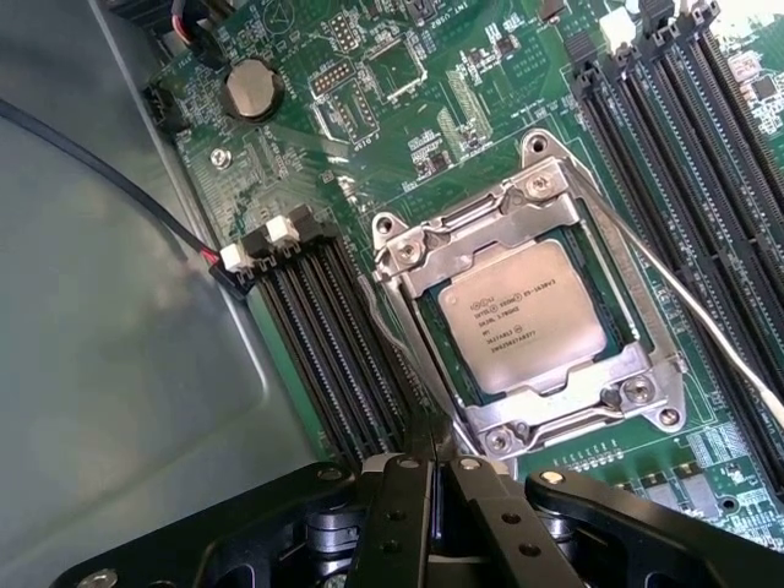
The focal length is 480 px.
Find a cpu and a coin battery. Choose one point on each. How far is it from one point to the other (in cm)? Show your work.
Cpu: at (524, 315), depth ≈ 15.1 cm
Coin battery: at (251, 88), depth ≈ 17.2 cm
Gap in the image plane ≈ 12.3 cm
Depth gap = 17.2 - 15.1 = 2.1 cm
Total distance = √(gap in the image plane² + depth gap²) = √(12.3² + 2.1²) = 12.5 cm
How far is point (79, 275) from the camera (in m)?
0.127
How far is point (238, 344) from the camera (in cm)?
17.6
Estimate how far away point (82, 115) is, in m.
0.153
